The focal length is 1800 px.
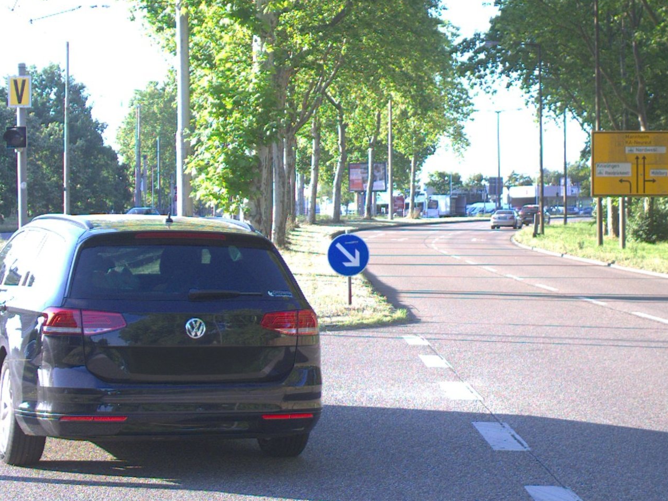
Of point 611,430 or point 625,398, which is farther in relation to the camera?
point 625,398

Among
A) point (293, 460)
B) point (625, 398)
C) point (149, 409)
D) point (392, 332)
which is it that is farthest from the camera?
point (392, 332)

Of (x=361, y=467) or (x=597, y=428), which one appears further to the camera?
(x=597, y=428)

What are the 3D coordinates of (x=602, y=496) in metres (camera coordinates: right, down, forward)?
(1.45, 1.32, 9.77)

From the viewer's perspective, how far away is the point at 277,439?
31.5ft

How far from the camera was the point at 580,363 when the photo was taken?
1843cm

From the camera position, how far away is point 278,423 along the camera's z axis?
31.2ft

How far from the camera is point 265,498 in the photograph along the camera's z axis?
953 centimetres

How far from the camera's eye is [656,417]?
537 inches

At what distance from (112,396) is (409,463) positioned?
7.48ft

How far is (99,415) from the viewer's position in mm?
9381

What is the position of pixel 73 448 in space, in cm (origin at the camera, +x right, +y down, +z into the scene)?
(-136, 103, 946)

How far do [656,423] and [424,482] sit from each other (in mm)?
3569

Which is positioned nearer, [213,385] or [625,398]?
[213,385]

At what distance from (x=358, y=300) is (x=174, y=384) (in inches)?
695

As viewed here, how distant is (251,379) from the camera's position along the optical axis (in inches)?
380

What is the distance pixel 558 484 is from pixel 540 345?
1059 cm

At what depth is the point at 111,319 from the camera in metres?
9.47

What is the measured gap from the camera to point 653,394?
50.3 ft

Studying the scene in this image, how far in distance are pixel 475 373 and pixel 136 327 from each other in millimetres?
7905

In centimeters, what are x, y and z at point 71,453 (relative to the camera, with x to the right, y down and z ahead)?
(-136, 105, 939)

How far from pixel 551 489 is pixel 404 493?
2.80 feet

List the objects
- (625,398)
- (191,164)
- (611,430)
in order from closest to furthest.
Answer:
(611,430), (625,398), (191,164)
